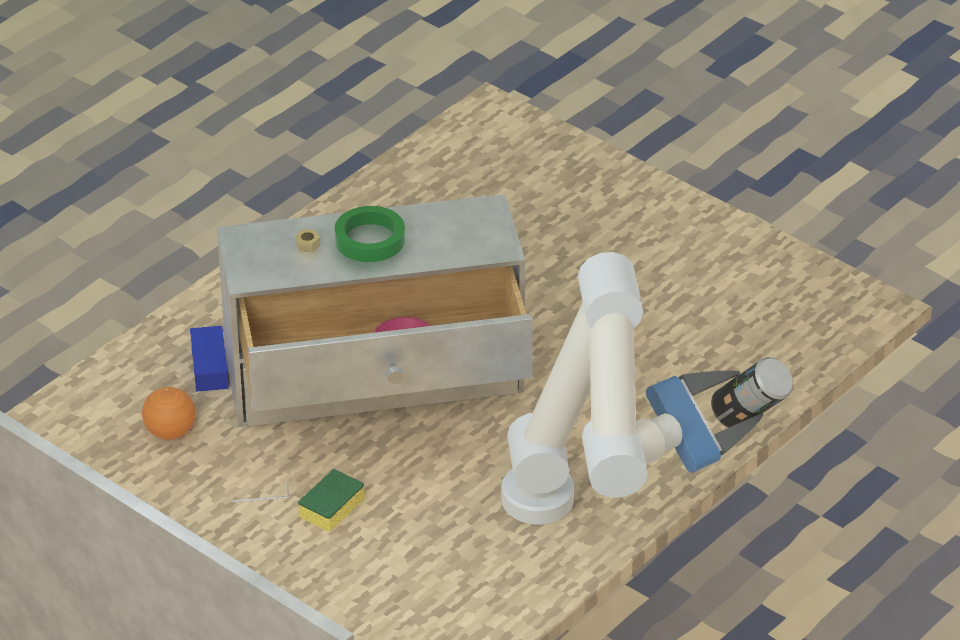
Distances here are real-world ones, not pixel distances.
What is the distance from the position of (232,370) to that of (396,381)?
1.034ft

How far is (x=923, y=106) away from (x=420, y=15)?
110.9 cm

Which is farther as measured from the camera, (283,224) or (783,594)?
(783,594)

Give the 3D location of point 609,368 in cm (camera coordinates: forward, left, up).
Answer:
(460.9, -18.1, -6.8)

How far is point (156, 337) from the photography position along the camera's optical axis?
5.187 metres

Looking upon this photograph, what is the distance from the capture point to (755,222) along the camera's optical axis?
5.405 metres

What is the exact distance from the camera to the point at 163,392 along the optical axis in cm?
497.5

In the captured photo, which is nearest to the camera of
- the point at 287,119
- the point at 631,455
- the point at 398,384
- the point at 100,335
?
the point at 631,455

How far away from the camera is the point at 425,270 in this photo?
489.8 centimetres

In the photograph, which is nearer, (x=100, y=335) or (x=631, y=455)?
(x=631, y=455)

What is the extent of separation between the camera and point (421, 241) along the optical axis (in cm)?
495.1

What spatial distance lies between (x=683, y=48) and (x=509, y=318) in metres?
2.351

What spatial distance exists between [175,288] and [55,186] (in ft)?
1.382

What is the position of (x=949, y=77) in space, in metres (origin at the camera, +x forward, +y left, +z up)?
(6.990, -0.993, 0.513)

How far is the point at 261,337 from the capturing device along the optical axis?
4971 millimetres

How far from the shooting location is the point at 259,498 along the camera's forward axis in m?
4.900

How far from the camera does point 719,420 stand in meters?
4.825

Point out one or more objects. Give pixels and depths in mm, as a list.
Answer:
- sponge [331,500]: 4854 mm
